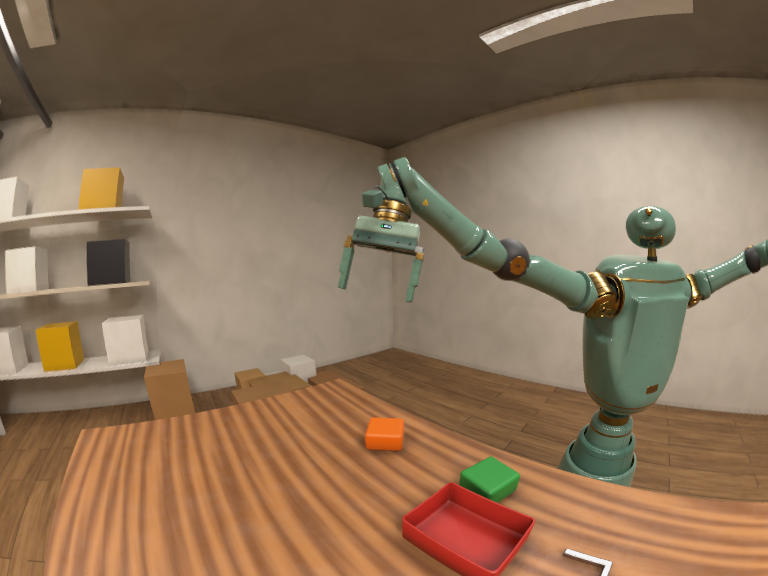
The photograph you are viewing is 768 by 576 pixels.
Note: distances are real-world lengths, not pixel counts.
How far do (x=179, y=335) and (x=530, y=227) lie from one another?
144.89 inches

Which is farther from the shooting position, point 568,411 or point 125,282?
point 568,411

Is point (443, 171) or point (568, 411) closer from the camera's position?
point (568, 411)

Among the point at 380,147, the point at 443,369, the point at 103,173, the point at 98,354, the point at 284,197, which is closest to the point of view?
the point at 103,173

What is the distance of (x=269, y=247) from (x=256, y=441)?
265.8 centimetres

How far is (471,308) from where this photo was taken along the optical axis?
323.9 centimetres

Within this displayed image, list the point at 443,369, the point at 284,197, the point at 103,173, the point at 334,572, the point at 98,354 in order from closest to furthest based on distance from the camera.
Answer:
1. the point at 334,572
2. the point at 103,173
3. the point at 98,354
4. the point at 284,197
5. the point at 443,369

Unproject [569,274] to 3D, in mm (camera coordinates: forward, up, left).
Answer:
(582, 32, -435)

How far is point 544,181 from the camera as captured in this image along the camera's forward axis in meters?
2.435

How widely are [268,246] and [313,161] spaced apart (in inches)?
47.43

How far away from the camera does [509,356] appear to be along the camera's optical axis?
2.890 meters

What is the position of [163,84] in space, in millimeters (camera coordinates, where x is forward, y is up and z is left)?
(1607, 1844, 1998)

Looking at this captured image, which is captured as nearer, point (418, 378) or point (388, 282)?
point (418, 378)

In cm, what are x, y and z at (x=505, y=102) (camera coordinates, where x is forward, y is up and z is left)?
(247.7, 199.4, -130.6)

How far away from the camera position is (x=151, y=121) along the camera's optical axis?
192.2cm

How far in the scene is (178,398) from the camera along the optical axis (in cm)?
169.4

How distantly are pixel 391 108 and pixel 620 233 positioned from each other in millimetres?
2653

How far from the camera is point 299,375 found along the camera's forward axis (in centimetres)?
259.0

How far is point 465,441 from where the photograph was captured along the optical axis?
0.646m

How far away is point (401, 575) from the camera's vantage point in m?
0.277

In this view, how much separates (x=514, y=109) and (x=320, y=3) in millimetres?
2272

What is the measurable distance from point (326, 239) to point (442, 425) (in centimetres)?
247.0

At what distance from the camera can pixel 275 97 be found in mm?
2343
